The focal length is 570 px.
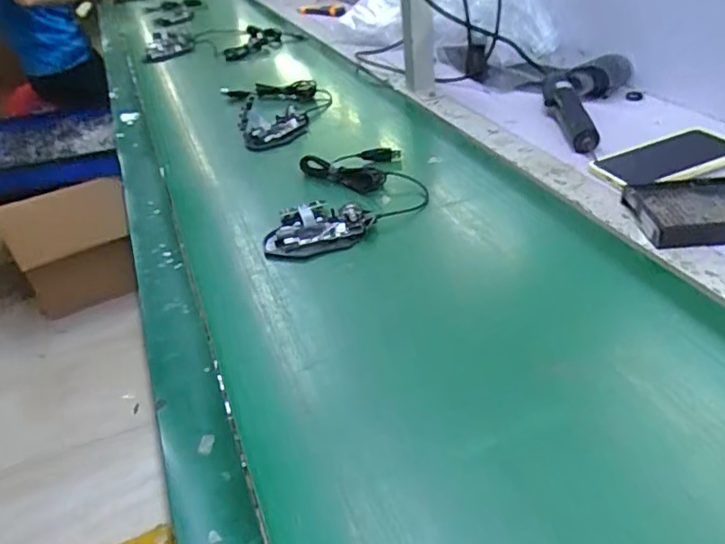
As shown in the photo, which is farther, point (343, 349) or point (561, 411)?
point (343, 349)

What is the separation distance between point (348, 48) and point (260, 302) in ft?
2.748

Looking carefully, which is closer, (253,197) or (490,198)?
(490,198)

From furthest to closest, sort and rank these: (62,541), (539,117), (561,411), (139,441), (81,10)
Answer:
(81,10)
(139,441)
(62,541)
(539,117)
(561,411)

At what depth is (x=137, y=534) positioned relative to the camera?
115.8 cm

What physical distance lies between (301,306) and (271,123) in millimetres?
422

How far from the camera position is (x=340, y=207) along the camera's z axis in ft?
1.960

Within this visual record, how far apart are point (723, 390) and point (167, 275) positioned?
49.0 centimetres

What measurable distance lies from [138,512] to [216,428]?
93.5cm

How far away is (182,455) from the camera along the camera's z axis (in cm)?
39.4

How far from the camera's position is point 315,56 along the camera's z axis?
3.850 feet

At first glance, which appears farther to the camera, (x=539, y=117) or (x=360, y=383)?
(x=539, y=117)

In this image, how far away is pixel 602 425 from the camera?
372 millimetres

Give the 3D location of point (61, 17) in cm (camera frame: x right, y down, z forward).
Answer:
(-84.9, -71.8, 160.0)

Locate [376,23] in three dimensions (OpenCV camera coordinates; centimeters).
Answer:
(2.7, -48.0, 109.6)

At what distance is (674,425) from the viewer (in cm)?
36.9

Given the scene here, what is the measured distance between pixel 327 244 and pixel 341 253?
19 millimetres

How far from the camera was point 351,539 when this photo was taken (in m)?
0.341

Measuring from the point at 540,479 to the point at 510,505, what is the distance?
0.026 m

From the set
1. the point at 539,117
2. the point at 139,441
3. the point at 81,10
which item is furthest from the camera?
the point at 81,10

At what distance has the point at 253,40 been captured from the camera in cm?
121.1

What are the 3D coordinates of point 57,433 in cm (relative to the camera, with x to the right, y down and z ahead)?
(-72.8, 38.5, 135.5)

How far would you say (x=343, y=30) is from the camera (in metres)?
1.130
